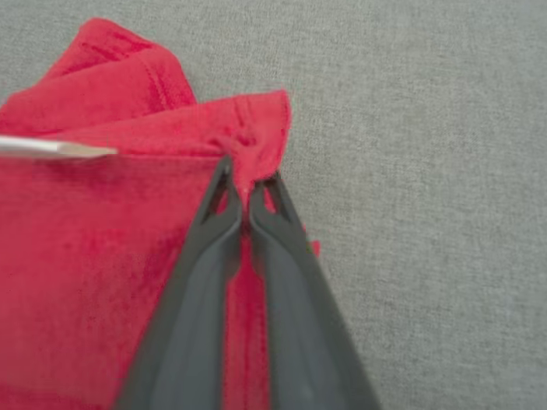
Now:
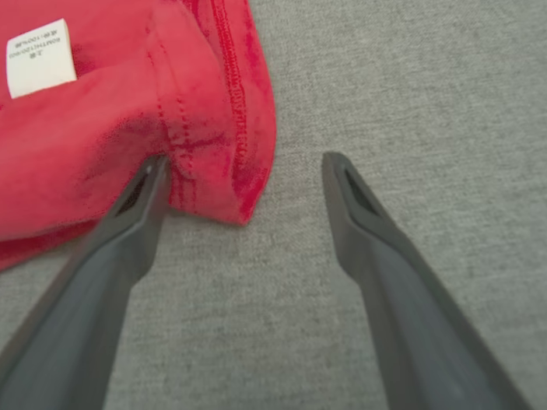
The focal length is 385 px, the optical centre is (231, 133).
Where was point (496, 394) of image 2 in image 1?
on the gripper
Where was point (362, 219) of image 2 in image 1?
on the gripper
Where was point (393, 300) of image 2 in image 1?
on the gripper
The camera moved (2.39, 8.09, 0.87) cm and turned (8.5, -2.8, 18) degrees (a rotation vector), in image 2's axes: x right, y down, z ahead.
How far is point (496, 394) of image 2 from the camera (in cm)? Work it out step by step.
Match in image 1: it moves with the camera, so can't triangulate
Depth by eye ≈ 5.1 cm
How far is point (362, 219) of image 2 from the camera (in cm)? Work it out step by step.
Match in image 1: it moves with the camera, so can't triangulate
Depth by eye ≈ 8.2 cm
